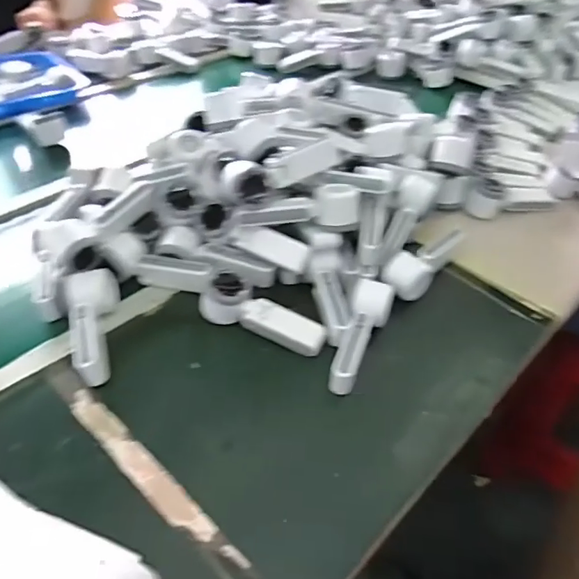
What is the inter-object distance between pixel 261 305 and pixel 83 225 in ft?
0.86

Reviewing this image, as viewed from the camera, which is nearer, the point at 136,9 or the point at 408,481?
the point at 408,481

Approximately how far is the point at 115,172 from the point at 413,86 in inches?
34.08

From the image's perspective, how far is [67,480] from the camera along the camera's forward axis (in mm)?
511

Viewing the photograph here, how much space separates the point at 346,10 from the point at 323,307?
53.61 inches

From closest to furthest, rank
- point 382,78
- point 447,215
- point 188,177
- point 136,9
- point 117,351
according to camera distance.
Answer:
1. point 117,351
2. point 188,177
3. point 447,215
4. point 382,78
5. point 136,9

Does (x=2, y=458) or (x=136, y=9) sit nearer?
(x=2, y=458)

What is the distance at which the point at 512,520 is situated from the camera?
1247mm

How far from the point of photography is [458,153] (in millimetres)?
848

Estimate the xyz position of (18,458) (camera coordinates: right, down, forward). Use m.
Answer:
(-0.267, 0.167, 0.514)

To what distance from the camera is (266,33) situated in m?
1.45

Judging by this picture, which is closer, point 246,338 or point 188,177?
point 246,338

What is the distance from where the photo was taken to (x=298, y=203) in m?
0.72

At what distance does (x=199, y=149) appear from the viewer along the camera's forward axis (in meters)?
0.77

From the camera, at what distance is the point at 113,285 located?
704 mm

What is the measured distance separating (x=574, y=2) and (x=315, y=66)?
27.91 inches

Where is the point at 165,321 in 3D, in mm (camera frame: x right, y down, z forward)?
(-165, 43, 693)

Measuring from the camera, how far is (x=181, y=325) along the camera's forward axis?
688 millimetres

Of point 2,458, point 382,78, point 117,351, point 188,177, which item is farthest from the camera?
point 382,78

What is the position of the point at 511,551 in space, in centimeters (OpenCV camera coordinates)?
(52.4, 61.8, 123.0)

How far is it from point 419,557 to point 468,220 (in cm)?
79.2

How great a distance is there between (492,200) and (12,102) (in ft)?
3.27

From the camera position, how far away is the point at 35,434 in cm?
54.9
